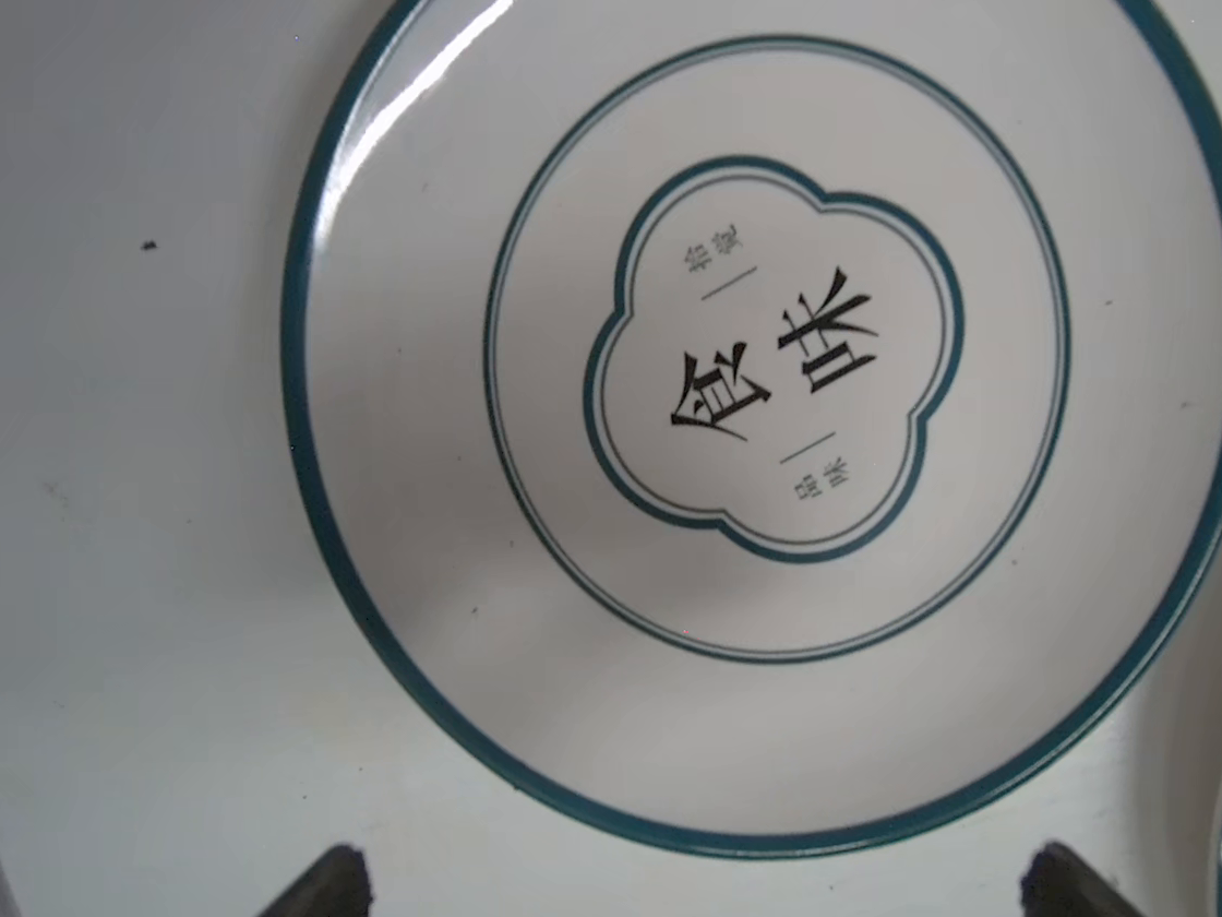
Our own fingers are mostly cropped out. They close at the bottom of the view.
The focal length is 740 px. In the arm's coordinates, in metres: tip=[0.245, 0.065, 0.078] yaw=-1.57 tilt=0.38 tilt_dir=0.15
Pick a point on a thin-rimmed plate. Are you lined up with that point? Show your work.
Thin-rimmed plate: pixel (773, 342)
Where the gripper would land: (702, 677)
Offset right in the image ≈ 0.015 m
Offset up in the image ≈ 0.068 m
Image right, in the arm's axes = (cos(yaw), sin(yaw)) = (cos(-1.57), sin(-1.57)) = (0.001, -1.000)
Image up, in the arm's axes = (-sin(yaw), cos(yaw)) = (1.000, 0.001)
Move = offset right × image right + offset up × image up = 0.015 × (0.001, -1.000) + 0.068 × (1.000, 0.001) = (0.068, -0.015) m
New position = tip + move = (0.245, 0.065) + (0.068, -0.015) = (0.313, 0.050) m
Length of the move = √(0.068² + (-0.015)²) = 0.070 m
Lined up (within 0.02 m)? 0.070 ≥ 0.02, so no
